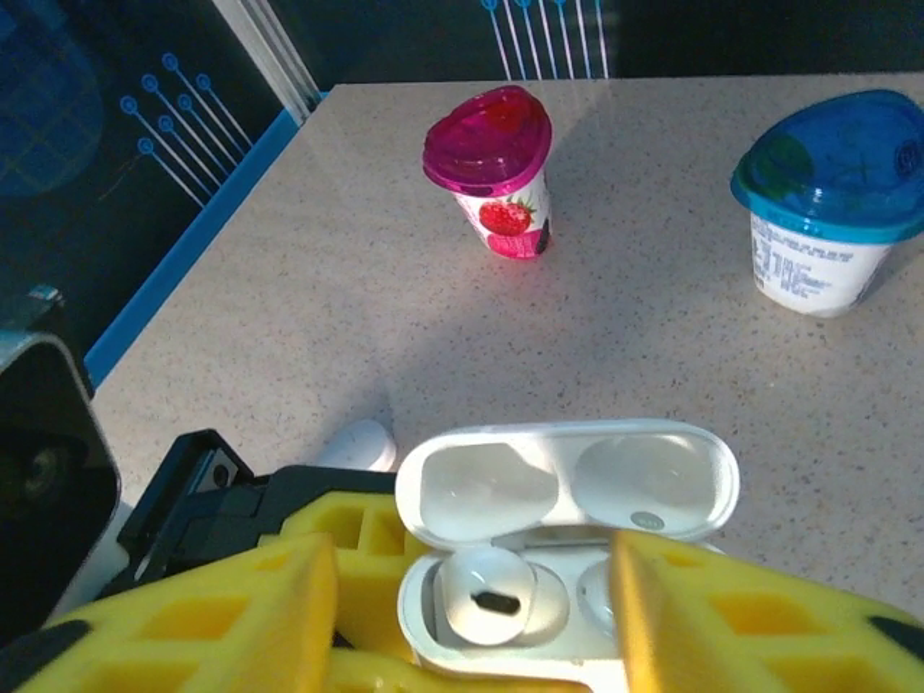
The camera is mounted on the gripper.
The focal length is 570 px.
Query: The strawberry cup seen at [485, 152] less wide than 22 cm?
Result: Yes.
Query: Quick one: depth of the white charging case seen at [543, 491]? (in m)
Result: Estimated at 0.100 m.
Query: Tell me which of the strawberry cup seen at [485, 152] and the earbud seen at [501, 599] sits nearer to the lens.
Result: The earbud is nearer the lens.
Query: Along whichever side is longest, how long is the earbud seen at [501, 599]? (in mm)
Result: Around 20 mm, longest side.
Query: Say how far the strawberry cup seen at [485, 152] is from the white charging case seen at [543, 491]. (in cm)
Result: I get 33.3 cm.
